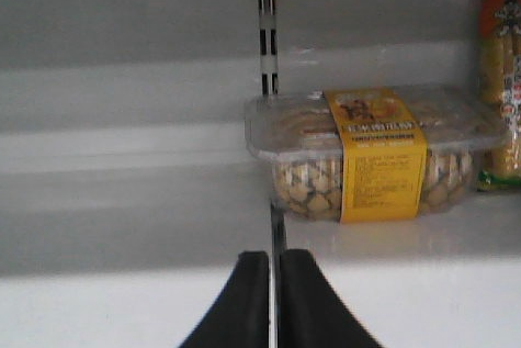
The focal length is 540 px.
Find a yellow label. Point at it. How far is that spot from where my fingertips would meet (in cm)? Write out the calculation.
Where the fingertips would meet: at (273, 290), depth ≈ 12.0 cm
Yellow label: at (385, 148), depth ≈ 47.6 cm
Ahead = object depth − fingertip depth = 47.6 − 12.0 = 35.6 cm
Right of the fingertips ≈ 9.8 cm
Down from the fingertips ≈ -3.5 cm
Straight-line distance = √(ahead² + right² + down²) = √(35.6² + 9.8² + (-3.5)²) = 37.1 cm
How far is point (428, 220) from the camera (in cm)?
52.7
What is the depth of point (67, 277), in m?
0.480
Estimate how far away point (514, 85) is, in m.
0.551
